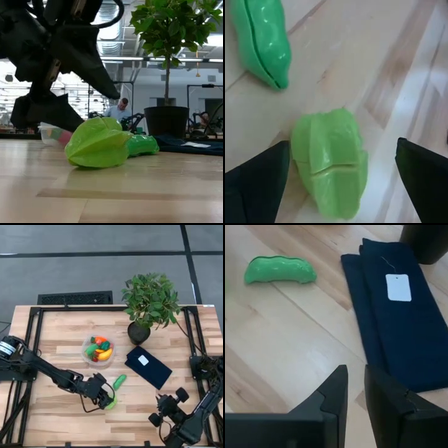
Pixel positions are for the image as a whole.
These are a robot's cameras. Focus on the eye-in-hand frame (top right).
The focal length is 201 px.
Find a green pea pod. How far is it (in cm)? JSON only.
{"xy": [262, 37], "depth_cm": 11.7}
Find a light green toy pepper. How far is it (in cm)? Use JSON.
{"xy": [329, 165], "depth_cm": 11.7}
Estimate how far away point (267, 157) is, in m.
0.083
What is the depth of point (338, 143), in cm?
12.0
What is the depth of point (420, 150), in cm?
8.7
